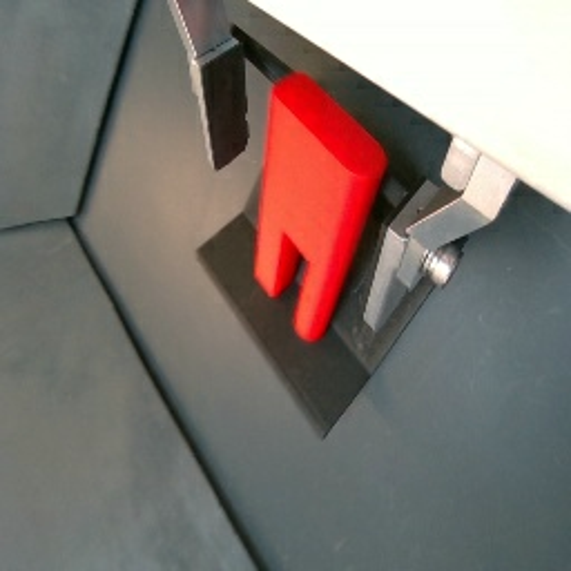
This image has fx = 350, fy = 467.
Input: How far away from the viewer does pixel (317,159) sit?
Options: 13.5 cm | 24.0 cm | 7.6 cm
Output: 13.5 cm
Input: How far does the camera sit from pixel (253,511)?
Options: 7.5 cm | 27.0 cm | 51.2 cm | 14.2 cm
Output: 27.0 cm
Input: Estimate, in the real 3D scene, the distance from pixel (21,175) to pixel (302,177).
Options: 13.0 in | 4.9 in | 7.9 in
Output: 13.0 in
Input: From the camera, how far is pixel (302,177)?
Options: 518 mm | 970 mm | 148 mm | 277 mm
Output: 148 mm
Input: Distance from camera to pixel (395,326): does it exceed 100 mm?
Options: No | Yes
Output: Yes
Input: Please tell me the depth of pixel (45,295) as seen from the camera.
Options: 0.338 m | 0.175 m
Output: 0.338 m
